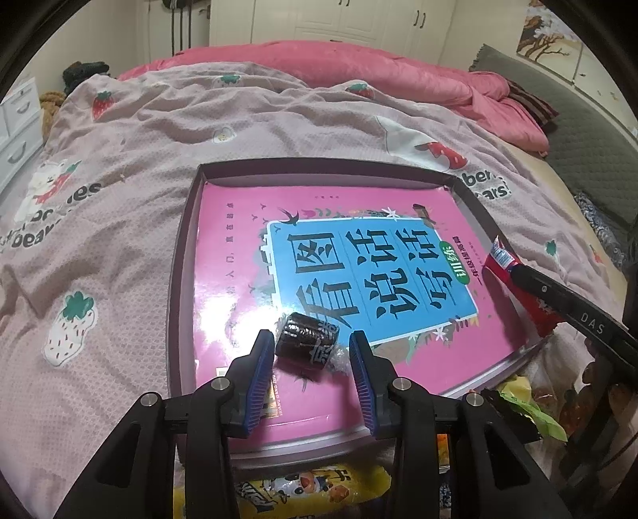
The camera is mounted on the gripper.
Query: what is distance of the dark wrapped sweet @ (306, 344) to the camera
Result: roughly 4.9 inches
Query: Please report the distance between the lens and the tray @ (181, 279).
Result: roughly 5.4 inches
Query: how far away is the pink book @ (248, 240) from the camera in this shot
Result: roughly 7.3 inches
Query: In this picture, how far from the camera is the point at (375, 426)?
Result: roughly 2.4 inches
